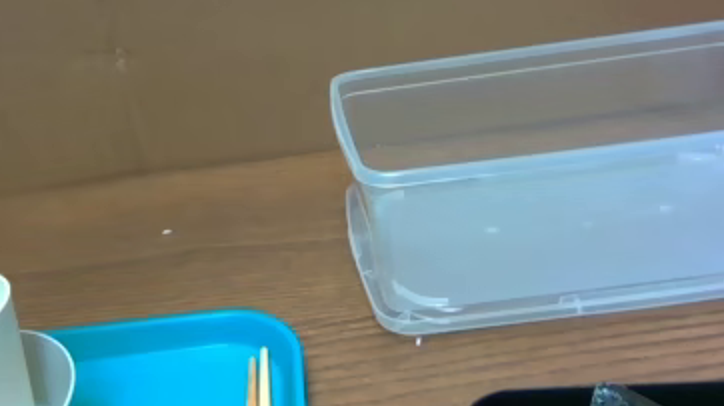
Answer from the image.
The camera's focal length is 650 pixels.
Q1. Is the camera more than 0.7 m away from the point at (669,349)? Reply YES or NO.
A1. NO

